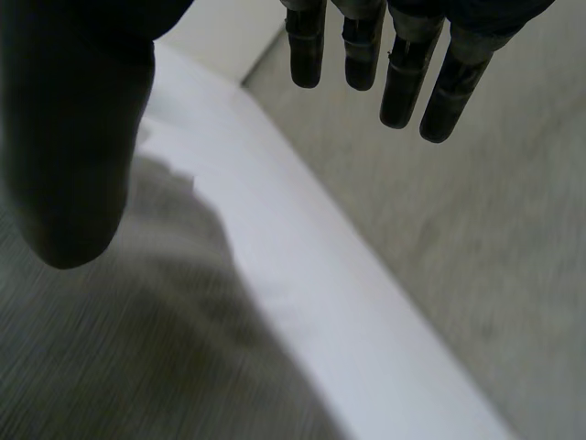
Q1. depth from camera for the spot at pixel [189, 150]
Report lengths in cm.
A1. 49.7

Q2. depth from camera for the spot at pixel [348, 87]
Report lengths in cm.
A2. 76.1

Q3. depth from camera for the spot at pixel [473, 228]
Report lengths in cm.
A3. 60.0

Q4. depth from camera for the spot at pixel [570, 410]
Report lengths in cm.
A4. 50.9

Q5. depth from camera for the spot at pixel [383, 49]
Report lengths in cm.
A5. 71.8

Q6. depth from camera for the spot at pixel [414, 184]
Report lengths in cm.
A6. 66.5

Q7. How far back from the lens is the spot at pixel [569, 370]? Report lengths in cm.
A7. 51.3

